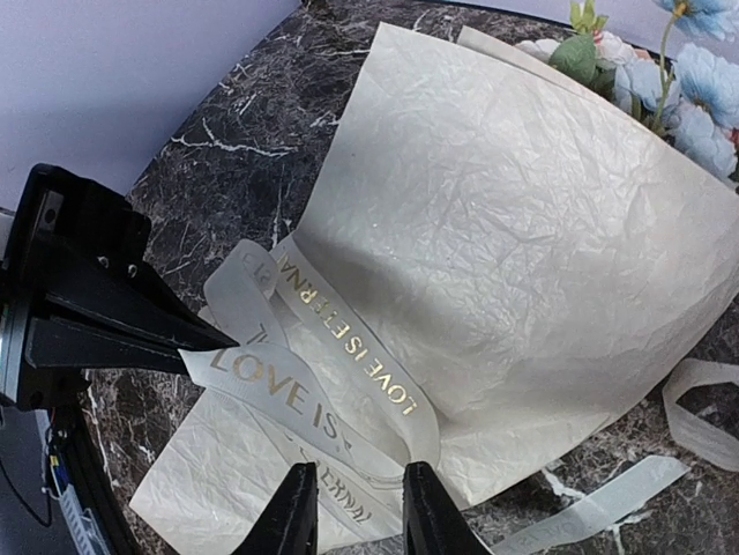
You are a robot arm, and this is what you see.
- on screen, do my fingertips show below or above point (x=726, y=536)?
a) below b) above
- b
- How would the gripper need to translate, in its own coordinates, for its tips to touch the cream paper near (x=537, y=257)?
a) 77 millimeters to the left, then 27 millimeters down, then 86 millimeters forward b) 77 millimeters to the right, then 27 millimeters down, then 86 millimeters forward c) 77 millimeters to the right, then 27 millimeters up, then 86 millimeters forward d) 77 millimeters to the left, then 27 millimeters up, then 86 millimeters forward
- c
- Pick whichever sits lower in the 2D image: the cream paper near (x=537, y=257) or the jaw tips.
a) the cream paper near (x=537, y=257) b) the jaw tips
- b
